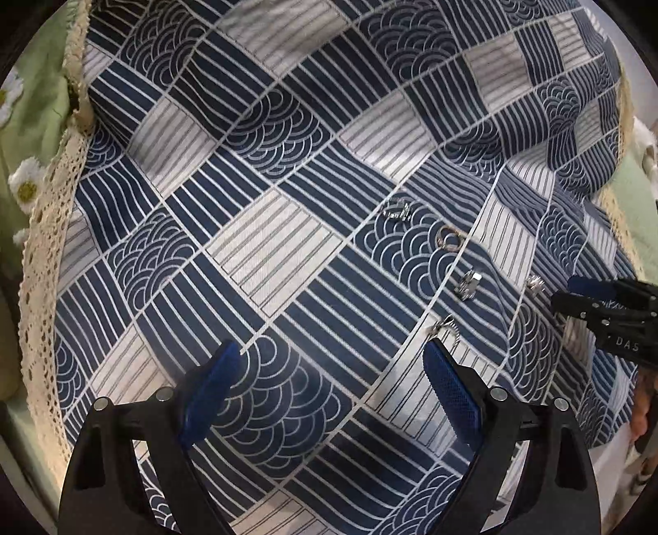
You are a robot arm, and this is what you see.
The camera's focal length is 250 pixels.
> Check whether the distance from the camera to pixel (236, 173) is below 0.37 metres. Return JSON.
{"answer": true}
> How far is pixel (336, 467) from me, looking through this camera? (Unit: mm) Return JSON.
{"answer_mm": 119}
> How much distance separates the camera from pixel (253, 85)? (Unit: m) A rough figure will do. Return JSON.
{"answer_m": 0.15}
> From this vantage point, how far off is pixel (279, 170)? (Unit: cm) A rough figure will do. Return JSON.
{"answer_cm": 20}
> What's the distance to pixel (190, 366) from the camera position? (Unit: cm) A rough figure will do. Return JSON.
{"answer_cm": 14}
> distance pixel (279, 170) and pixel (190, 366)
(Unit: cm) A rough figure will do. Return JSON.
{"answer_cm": 16}
